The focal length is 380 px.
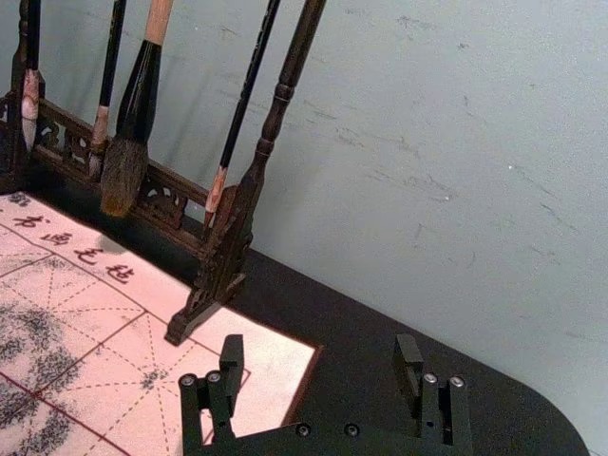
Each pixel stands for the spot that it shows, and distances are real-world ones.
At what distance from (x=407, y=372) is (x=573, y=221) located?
0.308 metres

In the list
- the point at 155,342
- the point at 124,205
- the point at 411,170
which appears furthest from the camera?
the point at 411,170

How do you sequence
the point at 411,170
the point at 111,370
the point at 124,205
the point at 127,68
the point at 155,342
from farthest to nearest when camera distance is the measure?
the point at 127,68, the point at 411,170, the point at 124,205, the point at 155,342, the point at 111,370

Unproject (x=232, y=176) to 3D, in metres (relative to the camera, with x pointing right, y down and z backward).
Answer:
(-0.078, -0.059, -0.422)

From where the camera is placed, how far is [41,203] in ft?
1.267

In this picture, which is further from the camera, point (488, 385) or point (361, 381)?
point (488, 385)

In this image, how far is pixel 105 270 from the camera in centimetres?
33.5

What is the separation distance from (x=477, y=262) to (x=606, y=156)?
0.478ft

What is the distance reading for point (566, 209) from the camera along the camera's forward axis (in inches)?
13.83

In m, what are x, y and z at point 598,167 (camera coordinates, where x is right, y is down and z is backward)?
(0.268, -0.055, -0.333)

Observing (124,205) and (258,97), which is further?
(258,97)

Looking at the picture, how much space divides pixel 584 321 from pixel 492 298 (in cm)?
8.9

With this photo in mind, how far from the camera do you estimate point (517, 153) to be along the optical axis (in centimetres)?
34.9

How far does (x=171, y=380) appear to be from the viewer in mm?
266

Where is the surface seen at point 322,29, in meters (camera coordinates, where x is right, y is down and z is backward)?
(0.020, -0.194, -0.364)

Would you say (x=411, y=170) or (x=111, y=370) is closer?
(x=111, y=370)

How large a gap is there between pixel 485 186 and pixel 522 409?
22.6cm

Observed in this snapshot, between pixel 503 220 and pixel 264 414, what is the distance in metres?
0.287

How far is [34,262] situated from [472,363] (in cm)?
44.2

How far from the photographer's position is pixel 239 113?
0.869 feet

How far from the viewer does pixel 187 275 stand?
14.56 inches

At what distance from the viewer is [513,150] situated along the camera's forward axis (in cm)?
34.9

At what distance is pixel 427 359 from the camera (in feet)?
1.280
